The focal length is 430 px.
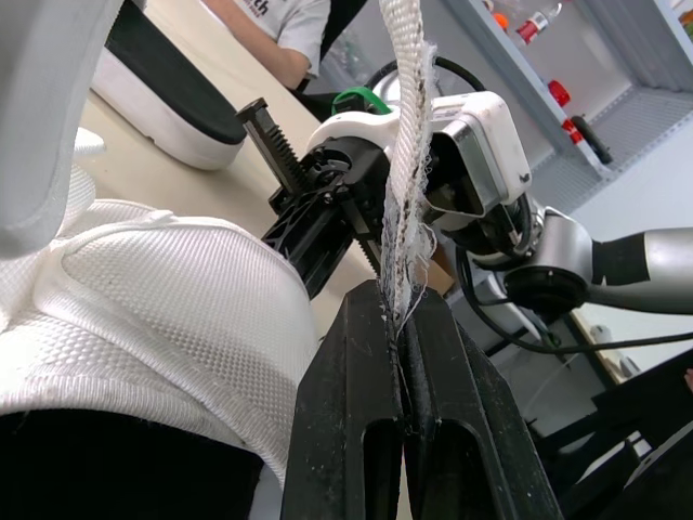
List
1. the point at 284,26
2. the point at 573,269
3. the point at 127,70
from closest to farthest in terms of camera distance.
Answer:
the point at 127,70, the point at 573,269, the point at 284,26

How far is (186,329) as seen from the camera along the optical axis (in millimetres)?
86

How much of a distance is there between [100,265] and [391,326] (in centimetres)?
6.1

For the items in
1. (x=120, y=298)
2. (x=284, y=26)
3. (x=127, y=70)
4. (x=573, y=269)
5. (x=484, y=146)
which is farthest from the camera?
(x=284, y=26)

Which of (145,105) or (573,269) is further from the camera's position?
(573,269)

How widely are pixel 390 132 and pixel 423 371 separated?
0.509 feet

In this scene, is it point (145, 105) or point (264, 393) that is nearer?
point (264, 393)

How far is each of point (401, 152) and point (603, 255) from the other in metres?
0.316

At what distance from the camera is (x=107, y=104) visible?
23.7cm

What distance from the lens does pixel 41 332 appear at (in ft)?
0.240

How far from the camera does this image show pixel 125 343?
7.4 cm

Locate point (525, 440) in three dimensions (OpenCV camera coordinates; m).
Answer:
(0.025, 0.025, 0.059)

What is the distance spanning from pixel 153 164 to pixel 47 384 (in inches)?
7.69

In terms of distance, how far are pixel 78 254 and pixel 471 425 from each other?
0.082 metres

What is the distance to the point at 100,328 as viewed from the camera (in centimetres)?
7.5

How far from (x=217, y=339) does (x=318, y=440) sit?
4.0 centimetres

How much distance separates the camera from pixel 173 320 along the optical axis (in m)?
0.087

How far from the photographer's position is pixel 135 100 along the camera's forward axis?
0.233 meters

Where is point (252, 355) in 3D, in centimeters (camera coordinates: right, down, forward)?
(-2.1, 2.1, 9.4)

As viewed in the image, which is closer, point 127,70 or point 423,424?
point 423,424

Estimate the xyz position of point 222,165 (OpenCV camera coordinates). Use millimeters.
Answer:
(-81, -62, 274)

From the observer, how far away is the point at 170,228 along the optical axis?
0.392ft

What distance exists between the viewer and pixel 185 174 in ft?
0.822
